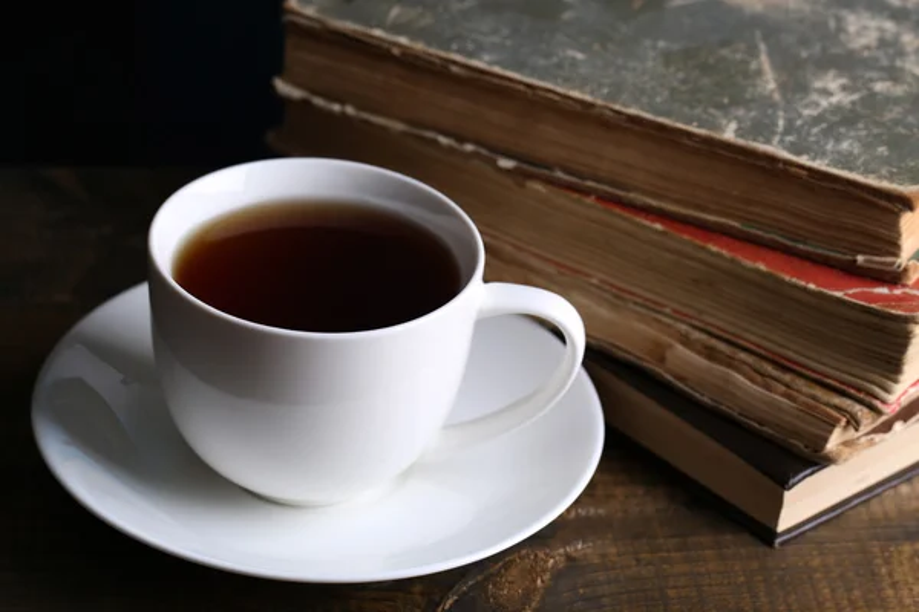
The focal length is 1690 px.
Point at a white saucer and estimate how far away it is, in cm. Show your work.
Location: (308, 542)
Endpoints: (42, 445), (584, 482)
Apparent size = √((584 - 42)² + (482 - 445)²) = 543 px
True size ≈ 14.4 cm
Depth = focal length · true size / apparent size = 1690 · 14.4 / 543 = 44.8 cm
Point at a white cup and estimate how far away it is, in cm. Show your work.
Location: (330, 377)
Endpoints: (155, 334), (575, 371)
Apparent size = √((575 - 155)² + (371 - 334)²) = 422 px
True size ≈ 10.6 cm
Depth = focal length · true size / apparent size = 1690 · 10.6 / 422 = 42.5 cm
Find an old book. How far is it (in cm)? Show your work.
Location: (598, 299)
Endpoints: (290, 101), (864, 445)
Apparent size = √((864 - 290)² + (445 - 101)²) = 669 px
True size ≈ 20.1 cm
Depth = focal length · true size / apparent size = 1690 · 20.1 / 669 = 50.8 cm
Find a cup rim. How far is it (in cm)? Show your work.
Location: (297, 331)
Endpoints: (147, 245), (484, 251)
Apparent size = √((484 - 147)² + (251 - 245)²) = 337 px
True size ≈ 8.5 cm
Depth = focal length · true size / apparent size = 1690 · 8.5 / 337 = 42.6 cm
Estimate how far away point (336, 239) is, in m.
0.470
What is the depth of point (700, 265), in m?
0.480
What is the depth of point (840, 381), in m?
0.464
